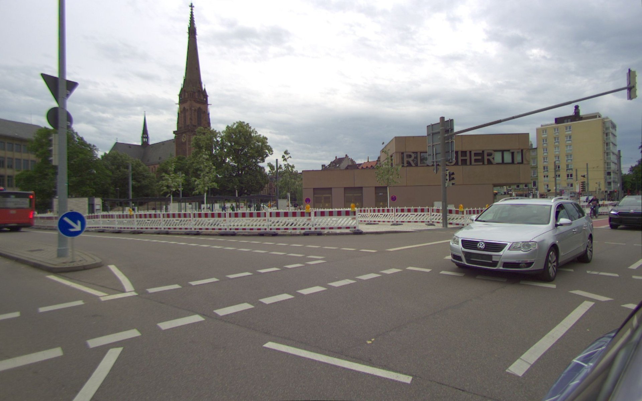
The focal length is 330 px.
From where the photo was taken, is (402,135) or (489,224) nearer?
(489,224)

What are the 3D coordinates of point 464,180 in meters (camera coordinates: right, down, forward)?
(14.19, -1.45, 31.75)

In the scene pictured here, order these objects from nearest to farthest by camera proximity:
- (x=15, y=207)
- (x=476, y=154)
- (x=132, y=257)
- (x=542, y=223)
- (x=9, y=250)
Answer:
(x=542, y=223) → (x=132, y=257) → (x=9, y=250) → (x=15, y=207) → (x=476, y=154)

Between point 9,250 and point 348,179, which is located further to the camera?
point 348,179

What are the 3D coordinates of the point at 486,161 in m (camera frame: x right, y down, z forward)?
(16.28, -3.21, 31.78)

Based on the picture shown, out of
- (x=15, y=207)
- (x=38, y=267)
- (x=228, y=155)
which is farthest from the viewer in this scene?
(x=228, y=155)

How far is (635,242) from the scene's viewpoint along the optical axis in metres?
10.6

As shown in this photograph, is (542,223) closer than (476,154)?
Yes

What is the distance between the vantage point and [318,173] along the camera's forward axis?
106 ft

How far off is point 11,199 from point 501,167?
132 ft

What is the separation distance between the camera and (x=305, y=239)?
1301 cm

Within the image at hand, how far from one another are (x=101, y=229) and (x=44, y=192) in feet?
230

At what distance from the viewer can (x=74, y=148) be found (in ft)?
247

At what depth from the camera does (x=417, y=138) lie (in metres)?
32.0

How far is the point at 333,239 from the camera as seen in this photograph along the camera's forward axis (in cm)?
1277

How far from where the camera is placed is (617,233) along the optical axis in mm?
13552

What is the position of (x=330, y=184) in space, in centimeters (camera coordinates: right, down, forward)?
(131, -116, 3219)

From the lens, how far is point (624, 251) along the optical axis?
351 inches

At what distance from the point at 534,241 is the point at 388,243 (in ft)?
18.7

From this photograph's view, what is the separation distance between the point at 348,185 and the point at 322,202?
298cm

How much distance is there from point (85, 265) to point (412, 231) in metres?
13.2

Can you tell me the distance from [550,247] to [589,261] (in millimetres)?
2740

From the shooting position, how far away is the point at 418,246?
1029 centimetres
